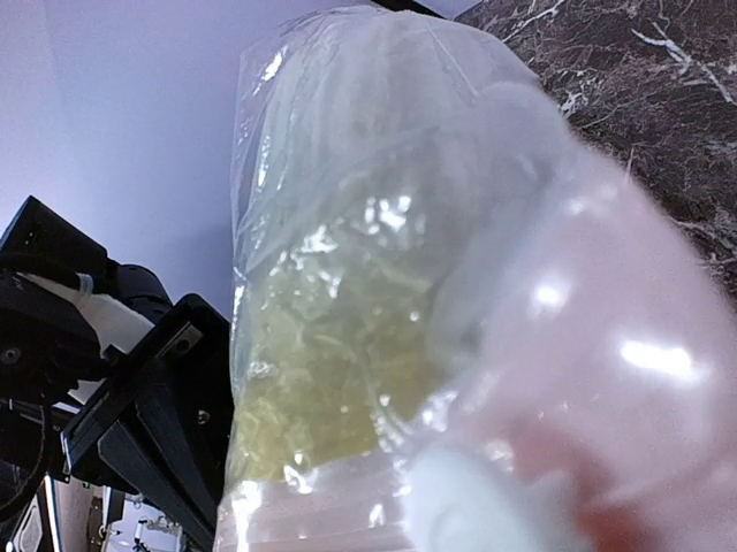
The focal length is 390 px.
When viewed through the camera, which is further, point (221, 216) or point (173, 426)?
point (221, 216)

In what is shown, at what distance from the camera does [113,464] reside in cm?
11.9

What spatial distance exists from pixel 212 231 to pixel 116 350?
22.10 inches

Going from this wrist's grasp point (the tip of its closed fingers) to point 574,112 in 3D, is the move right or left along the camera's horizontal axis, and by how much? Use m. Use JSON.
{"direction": "right", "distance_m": 0.191}

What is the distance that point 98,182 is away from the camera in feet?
1.945

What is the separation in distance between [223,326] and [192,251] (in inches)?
22.34

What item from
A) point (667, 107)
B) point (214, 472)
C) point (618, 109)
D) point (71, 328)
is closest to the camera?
point (71, 328)

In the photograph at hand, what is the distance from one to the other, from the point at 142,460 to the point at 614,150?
343mm

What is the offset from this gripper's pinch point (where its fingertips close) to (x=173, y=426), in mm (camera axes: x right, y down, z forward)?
(-67, 2, 31)

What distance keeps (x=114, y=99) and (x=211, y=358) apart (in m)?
0.650

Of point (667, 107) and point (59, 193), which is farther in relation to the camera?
point (59, 193)

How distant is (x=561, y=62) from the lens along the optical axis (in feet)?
1.041

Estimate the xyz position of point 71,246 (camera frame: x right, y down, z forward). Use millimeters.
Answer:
(-151, -16, 170)

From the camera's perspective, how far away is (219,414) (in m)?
0.151

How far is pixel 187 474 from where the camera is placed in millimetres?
116

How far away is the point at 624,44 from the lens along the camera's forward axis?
243mm

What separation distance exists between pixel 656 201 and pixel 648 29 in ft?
0.527

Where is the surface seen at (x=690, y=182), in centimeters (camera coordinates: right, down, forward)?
(20.9, -6.0, 18.1)

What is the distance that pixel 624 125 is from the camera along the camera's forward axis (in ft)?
0.783

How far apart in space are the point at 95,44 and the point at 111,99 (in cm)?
12.1

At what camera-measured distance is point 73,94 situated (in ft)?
1.755

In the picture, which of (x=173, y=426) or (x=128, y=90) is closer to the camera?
(x=173, y=426)

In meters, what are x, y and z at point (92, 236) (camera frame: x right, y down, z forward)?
(-0.488, -0.075, 0.611)

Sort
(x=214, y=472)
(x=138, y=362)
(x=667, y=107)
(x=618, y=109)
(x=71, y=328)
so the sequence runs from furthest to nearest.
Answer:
(x=618, y=109) > (x=667, y=107) > (x=138, y=362) > (x=214, y=472) > (x=71, y=328)

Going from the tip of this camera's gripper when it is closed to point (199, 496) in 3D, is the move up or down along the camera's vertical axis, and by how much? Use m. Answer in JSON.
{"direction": "down", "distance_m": 0.023}

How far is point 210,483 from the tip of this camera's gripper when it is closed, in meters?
0.058

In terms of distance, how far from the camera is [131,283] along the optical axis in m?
0.207
